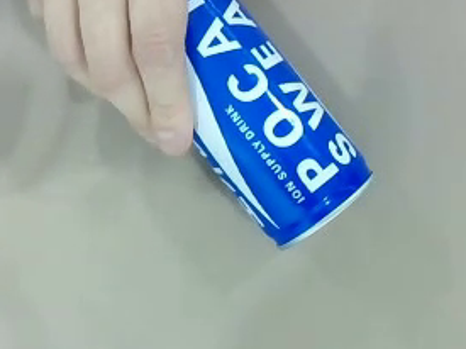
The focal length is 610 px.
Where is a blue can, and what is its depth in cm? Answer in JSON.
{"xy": [266, 134], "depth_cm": 22.8}
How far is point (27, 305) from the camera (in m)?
0.280
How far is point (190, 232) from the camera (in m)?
0.280
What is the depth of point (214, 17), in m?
0.225
